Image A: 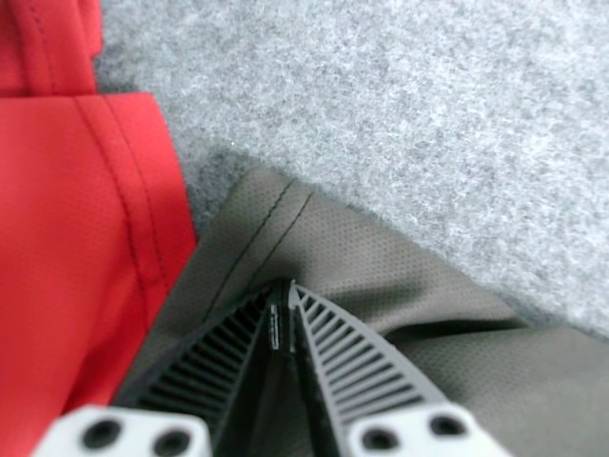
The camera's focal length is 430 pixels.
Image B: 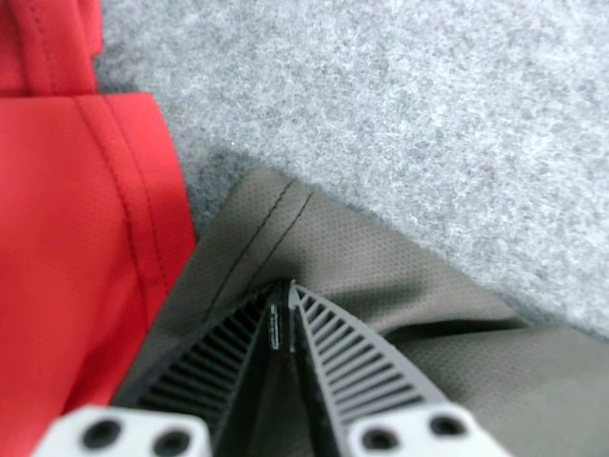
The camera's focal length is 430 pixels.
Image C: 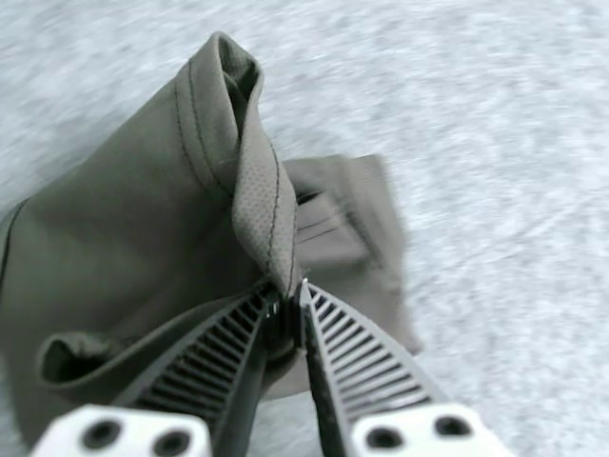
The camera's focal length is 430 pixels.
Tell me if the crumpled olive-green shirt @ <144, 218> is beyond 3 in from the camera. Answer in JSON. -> {"value": true}
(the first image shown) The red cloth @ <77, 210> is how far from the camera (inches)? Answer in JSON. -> {"value_in": 4.8}
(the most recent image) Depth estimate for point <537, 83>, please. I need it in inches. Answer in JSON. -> {"value_in": 9.4}
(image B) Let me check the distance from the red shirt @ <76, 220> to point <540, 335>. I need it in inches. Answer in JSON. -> {"value_in": 5.7}
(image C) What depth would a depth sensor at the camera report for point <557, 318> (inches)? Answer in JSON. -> {"value_in": 8.8}
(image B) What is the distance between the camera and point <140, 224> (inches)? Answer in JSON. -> {"value_in": 5.1}
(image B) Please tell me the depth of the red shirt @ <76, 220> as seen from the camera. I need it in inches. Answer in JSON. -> {"value_in": 4.7}
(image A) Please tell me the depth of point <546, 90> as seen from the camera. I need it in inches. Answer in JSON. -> {"value_in": 6.4}
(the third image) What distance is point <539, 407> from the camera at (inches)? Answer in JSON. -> {"value_in": 8.5}
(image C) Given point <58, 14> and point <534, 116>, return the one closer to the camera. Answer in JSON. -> {"value": "point <58, 14>"}
